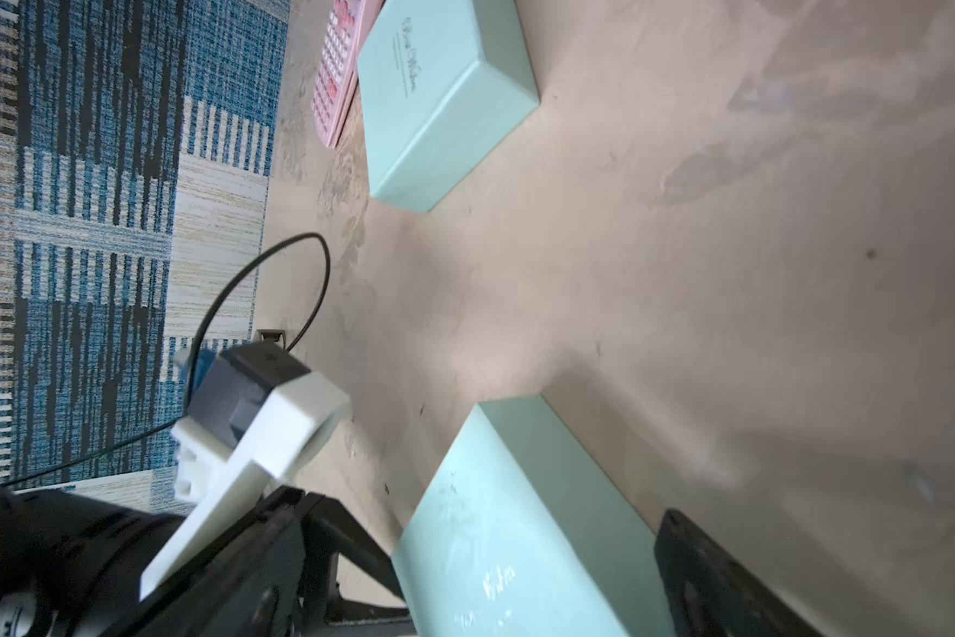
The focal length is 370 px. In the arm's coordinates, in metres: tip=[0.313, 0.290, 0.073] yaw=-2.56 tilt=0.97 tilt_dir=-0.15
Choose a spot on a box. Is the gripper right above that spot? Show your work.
Box: at (526, 553)
Going straight down, the gripper lands at: (535, 511)
Offset right in the picture ≈ -0.003 m
Offset up in the picture ≈ -0.012 m
Picture right, in the arm's axes = (cos(yaw), sin(yaw)) = (cos(-2.56), sin(-2.56)) = (-0.836, -0.549)
Picture up, in the arm's axes = (-sin(yaw), cos(yaw)) = (0.549, -0.836)
Move = offset right · picture right + offset up · picture up = -0.003 · (-0.836, -0.549) + (-0.012) · (0.549, -0.836) = (-0.004, 0.012) m
Target = tip + move = (0.313, 0.290) + (-0.004, 0.012) = (0.309, 0.302) m
Length of the move = √((-0.004)² + 0.012²) = 0.013 m
Lined up (within 0.02 m)? 0.013 < 0.02, so yes
